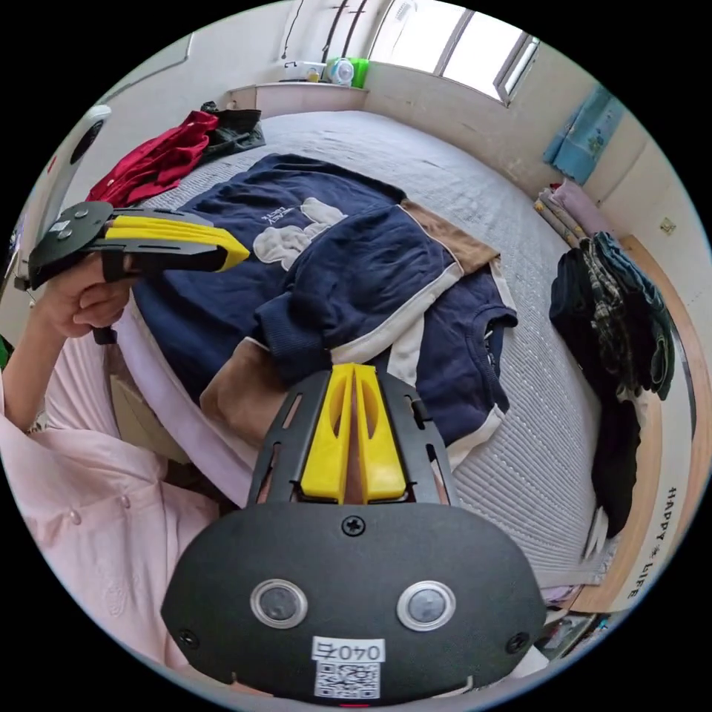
Input: What distance is the spot at pixel column 486, row 402 from the camera at in mm?
Output: I'd estimate 205 millimetres.
Input: Work out how far the spot at pixel column 519, row 302 is from the camera's viewpoint. Answer in mm.
Output: About 322 millimetres from the camera.
Input: Is the spot at pixel column 351, row 236 more in the foreground than the spot at pixel column 304, row 447? Answer yes or no.
Output: no
Input: Measure the spot at pixel column 351, row 236 to the spot at pixel column 383, row 528, straight line. Answer in mm.
Output: 282 millimetres or so.
Input: Compute the depth of the spot at pixel column 511, row 403 in camera coordinates. Answer in mm.
Output: Close to 235 millimetres.
Input: Can you tell how far the spot at pixel column 383, row 528 is from the camera in mm?
Output: Roughly 43 millimetres.
Input: What's the distance from my viewpoint to the spot at pixel column 293, row 460 in mm?
Output: About 65 millimetres from the camera.
